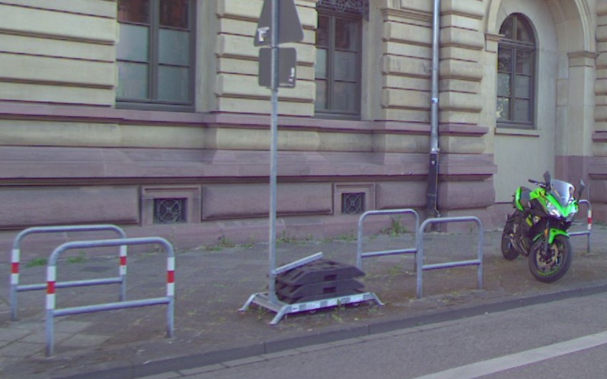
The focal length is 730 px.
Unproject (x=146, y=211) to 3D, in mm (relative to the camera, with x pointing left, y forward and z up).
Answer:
(1980, 9868, -259)

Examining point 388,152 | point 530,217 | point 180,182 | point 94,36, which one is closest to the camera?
point 530,217

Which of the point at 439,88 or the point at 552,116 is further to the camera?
the point at 552,116

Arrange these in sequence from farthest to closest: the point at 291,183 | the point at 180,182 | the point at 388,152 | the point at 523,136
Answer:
1. the point at 523,136
2. the point at 388,152
3. the point at 291,183
4. the point at 180,182

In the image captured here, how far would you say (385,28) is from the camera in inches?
470

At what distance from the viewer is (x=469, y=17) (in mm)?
12407

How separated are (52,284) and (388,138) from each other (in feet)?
19.9

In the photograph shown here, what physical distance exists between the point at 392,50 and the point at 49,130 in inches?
216

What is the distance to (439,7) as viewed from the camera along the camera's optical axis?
12.3 metres

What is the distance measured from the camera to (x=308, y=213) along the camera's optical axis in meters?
11.2

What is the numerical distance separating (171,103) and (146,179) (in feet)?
4.24

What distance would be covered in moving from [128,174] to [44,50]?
5.62ft

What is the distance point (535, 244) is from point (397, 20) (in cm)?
506

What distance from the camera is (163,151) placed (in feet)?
33.8

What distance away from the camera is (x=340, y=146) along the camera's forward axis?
39.1 ft

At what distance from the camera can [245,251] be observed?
9482 millimetres

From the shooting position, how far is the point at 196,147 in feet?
34.9

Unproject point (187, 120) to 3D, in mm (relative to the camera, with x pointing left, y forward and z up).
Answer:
(1572, 10485, 927)

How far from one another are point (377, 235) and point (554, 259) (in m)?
3.63

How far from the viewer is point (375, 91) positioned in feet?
40.2

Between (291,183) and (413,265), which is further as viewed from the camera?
(291,183)

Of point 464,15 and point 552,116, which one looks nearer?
point 464,15

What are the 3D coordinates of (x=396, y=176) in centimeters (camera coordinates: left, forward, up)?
(-155, 1205, 20)
